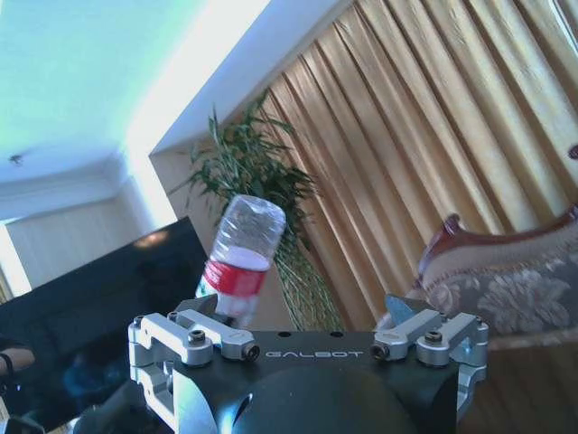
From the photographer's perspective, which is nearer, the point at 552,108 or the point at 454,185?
the point at 552,108

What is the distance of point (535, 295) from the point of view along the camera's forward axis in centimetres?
132.4

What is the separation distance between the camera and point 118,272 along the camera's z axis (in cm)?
243.0

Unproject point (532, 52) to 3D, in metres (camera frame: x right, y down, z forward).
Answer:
(1.263, -0.849, 1.787)

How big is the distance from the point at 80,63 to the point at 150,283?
4.687 ft

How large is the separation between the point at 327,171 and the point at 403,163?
1.979ft

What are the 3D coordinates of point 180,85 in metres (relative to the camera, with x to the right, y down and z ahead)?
(-0.705, -0.902, 2.372)

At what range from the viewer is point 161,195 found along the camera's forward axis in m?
2.912

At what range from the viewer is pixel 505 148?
1981 millimetres

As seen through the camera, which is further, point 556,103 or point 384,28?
point 384,28

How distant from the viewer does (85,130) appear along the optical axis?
2.552 meters

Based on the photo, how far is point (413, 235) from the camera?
249.7 centimetres

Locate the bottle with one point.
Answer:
(239, 253)

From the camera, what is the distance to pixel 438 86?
211.6 centimetres

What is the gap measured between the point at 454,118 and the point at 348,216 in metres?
1.021

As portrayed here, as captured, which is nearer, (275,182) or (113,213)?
(275,182)

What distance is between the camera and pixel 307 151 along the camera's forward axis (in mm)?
2836

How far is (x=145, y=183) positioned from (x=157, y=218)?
1.009 feet
